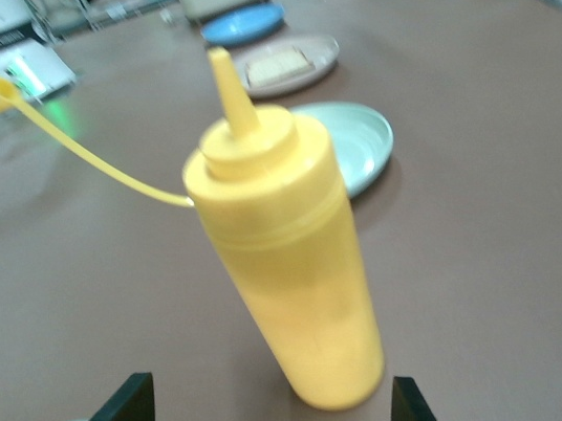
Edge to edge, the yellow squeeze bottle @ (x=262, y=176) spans 5.7 cm.
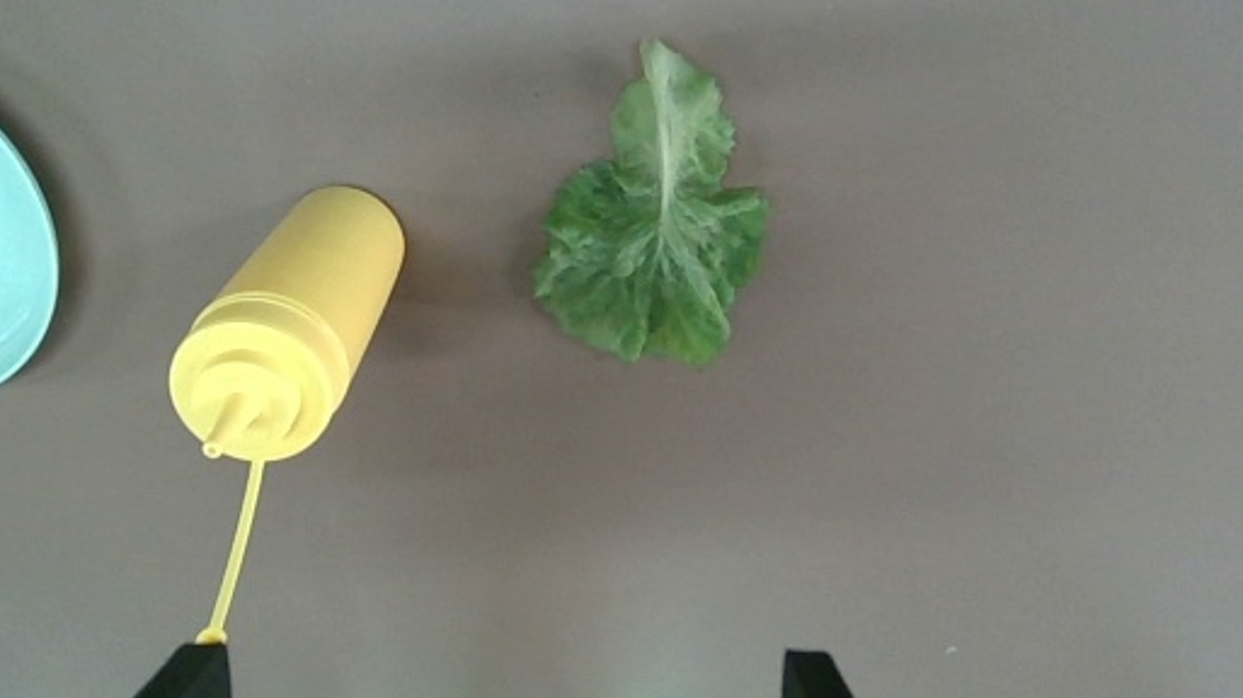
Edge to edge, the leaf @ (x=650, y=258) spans 10.6 cm.
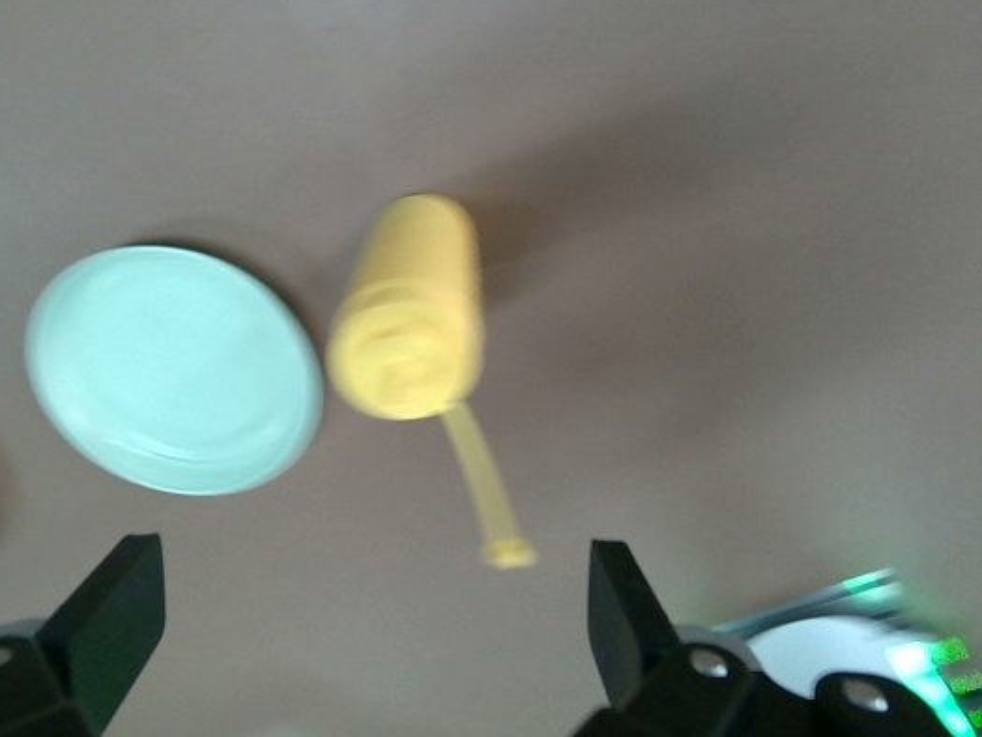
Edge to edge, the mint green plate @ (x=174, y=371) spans 20.6 cm.
